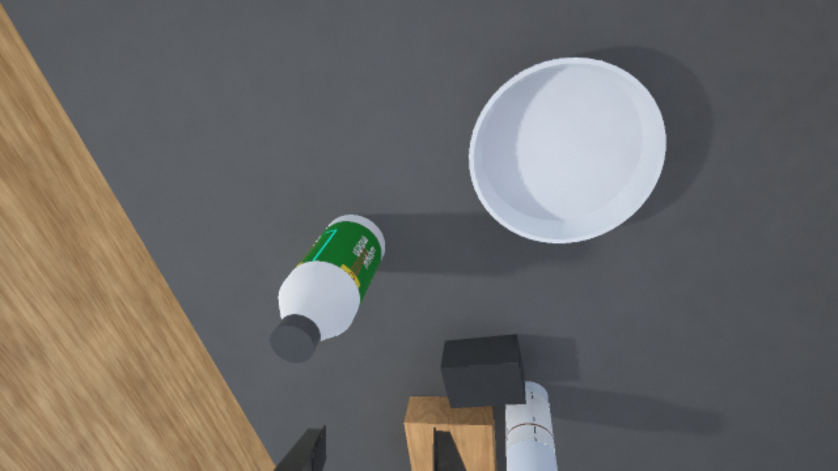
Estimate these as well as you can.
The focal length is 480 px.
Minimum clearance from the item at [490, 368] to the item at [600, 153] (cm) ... 11
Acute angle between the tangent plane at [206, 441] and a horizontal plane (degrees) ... 90
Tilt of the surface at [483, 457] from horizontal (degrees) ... 0
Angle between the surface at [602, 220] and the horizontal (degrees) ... 80
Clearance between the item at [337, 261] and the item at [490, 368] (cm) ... 10
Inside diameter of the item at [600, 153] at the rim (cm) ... 13
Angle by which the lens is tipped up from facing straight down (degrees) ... 27
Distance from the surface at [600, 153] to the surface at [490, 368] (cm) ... 21
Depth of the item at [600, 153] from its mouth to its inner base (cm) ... 3
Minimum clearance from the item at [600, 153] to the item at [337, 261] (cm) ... 10
